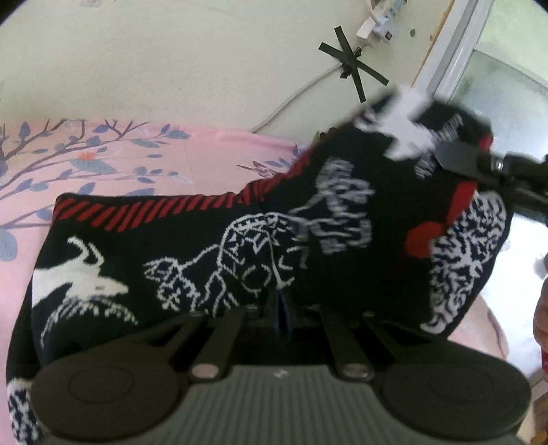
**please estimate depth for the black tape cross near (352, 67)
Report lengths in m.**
0.449 m

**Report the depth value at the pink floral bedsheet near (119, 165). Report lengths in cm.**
25.0 cm

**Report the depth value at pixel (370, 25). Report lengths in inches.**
14.0 in

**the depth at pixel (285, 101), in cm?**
45.5 cm

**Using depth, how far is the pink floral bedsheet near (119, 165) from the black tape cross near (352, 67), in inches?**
19.1 in

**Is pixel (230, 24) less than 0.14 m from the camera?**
no

